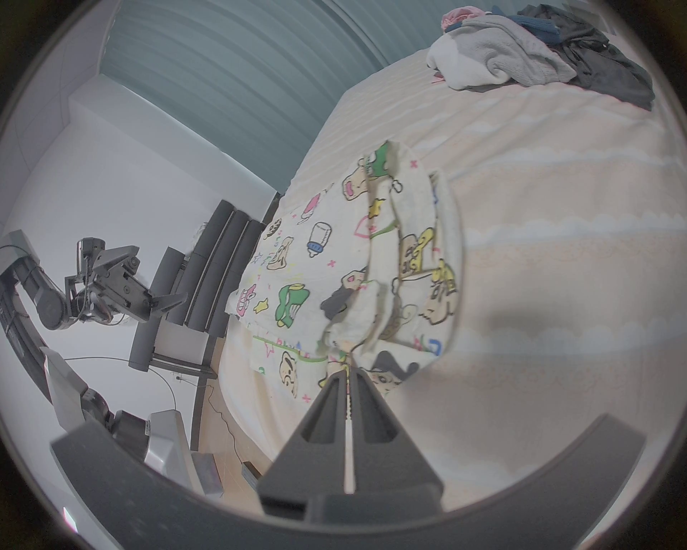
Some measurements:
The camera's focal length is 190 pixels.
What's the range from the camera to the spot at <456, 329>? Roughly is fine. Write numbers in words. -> Four inches.
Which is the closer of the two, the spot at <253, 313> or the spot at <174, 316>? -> The spot at <253, 313>.
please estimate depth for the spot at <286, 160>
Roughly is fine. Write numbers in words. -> Sixty-six inches.
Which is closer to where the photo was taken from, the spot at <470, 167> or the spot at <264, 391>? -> The spot at <470, 167>.
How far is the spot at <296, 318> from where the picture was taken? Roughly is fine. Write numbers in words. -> Six inches.
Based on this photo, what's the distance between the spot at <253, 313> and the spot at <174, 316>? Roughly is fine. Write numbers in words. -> Sixty-three inches.
